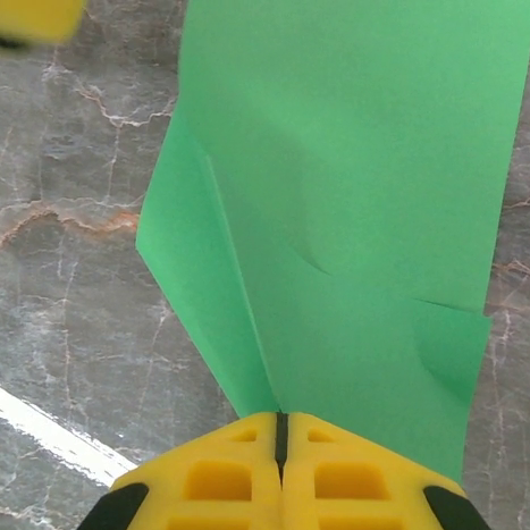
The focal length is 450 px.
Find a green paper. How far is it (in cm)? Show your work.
Pixel: (322, 207)
Opposite edges: (151, 186), (493, 239)
Size in the image = sqrt((493 - 151)^2 + (239 - 186)^2) = 346 px
Physical size ≈ 9.6 cm
Depth = focal length * physical size / size in the image = 450 * 9.6 / 346 = 12.5 cm
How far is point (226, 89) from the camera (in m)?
0.12
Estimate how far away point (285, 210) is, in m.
0.12
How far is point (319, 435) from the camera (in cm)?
8.1
